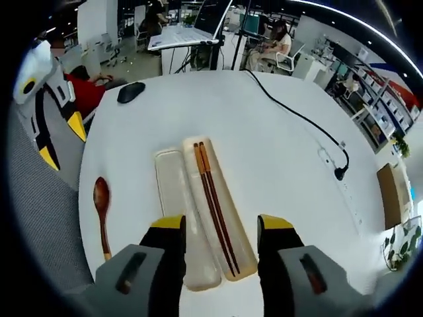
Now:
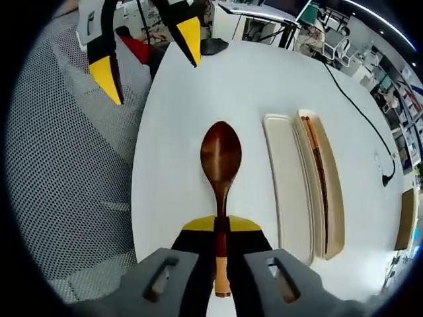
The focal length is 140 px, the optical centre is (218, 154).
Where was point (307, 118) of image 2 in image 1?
[201, 143]
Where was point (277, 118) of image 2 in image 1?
[167, 152]
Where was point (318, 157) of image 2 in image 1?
[209, 181]
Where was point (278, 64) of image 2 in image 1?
[190, 92]
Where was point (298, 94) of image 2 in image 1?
[201, 119]
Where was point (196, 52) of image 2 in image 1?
[80, 131]
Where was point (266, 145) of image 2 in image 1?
[154, 180]
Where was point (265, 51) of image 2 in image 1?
[181, 81]
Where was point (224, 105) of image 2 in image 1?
[126, 151]
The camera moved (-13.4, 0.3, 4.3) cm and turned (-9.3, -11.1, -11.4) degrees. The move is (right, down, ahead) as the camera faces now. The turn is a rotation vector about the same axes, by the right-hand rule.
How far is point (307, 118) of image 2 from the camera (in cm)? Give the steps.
In image 1: (201, 143)
Lens distortion: too large to triangulate
Depth by eye: about 20.5 cm
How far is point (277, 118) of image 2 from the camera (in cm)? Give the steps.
In image 1: (167, 152)
Lens distortion: too large to triangulate
Depth by eye: about 21.0 cm
